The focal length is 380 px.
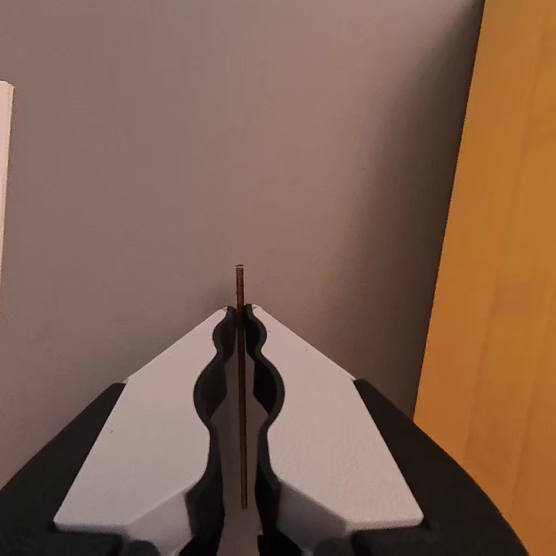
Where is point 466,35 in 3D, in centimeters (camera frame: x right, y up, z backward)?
(7.5, 9.5, -18.5)

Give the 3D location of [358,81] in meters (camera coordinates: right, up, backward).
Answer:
(0.031, 0.077, -0.180)

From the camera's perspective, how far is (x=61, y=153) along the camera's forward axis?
0.17 m

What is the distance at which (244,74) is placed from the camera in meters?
0.18

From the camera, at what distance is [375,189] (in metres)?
0.18

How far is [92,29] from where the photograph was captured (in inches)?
6.73

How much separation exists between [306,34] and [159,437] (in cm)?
17.1

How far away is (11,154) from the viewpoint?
163mm

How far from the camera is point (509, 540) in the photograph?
0.06 meters

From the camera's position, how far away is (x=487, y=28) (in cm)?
17.4

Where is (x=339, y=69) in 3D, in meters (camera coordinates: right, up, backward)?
(0.023, 0.082, -0.179)

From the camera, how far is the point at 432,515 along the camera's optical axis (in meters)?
0.06

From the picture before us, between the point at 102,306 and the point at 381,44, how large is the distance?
161mm

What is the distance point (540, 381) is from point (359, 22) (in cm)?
15.7

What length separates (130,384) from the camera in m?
0.09
